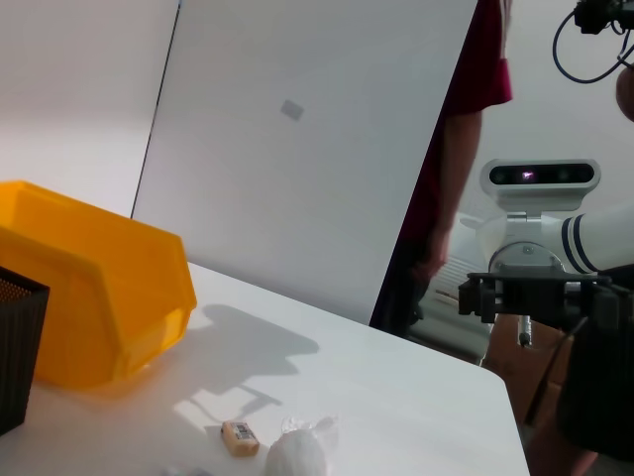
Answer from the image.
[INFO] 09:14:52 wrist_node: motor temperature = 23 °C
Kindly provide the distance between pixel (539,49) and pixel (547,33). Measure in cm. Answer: 5.8 cm.
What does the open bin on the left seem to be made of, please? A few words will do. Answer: Yellow-orange plastic
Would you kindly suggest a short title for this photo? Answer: Robot Workspace With White Table
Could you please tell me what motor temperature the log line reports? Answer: The log line reports a motor temperature of 23 °C.
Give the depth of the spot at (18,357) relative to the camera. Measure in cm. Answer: 41.0 cm.
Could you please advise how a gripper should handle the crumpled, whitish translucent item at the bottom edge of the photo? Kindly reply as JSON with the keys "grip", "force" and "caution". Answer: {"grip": "pinch gently from above or from the sides", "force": "light", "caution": "it looks thin and crinkly, so avoid tearing or snagging it"}
